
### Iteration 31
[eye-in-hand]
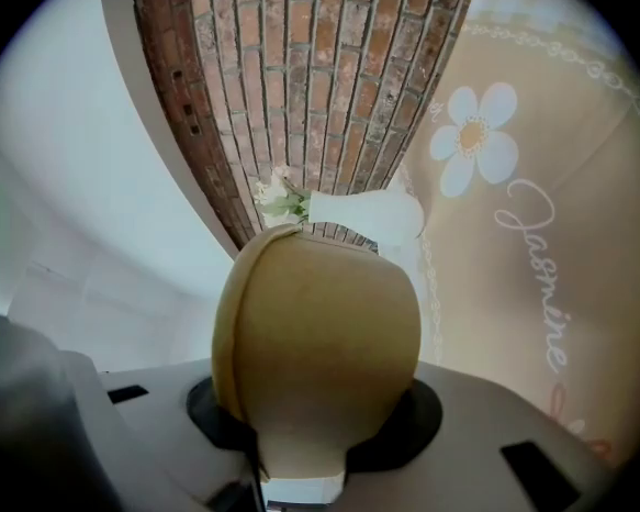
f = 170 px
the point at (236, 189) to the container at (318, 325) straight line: 778 mm
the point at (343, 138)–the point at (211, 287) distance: 2070 mm
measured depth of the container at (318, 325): 57 mm

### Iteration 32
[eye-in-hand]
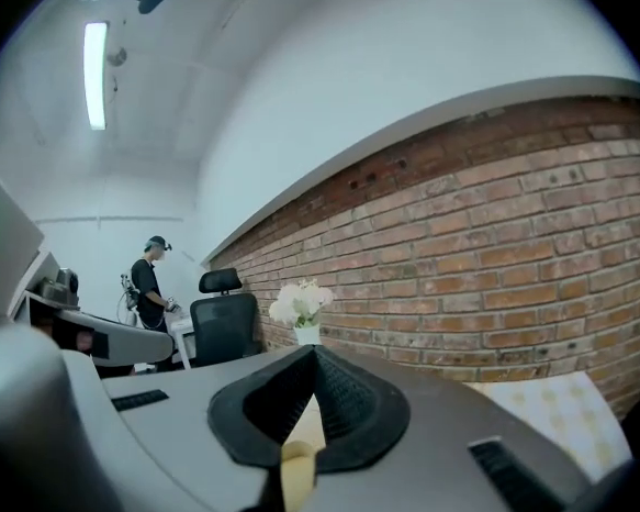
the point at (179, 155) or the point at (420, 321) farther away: the point at (179, 155)
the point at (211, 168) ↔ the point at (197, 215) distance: 946 mm
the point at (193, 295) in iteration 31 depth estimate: 2478 mm
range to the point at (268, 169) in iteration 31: 575 mm
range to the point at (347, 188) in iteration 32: 651 mm
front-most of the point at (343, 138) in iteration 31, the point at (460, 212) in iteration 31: the point at (460, 212) in iteration 31
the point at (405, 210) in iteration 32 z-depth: 509 mm
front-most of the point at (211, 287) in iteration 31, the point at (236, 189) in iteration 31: the point at (236, 189) in iteration 31
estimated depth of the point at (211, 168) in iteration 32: 1631 mm
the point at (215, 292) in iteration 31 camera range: 2054 mm
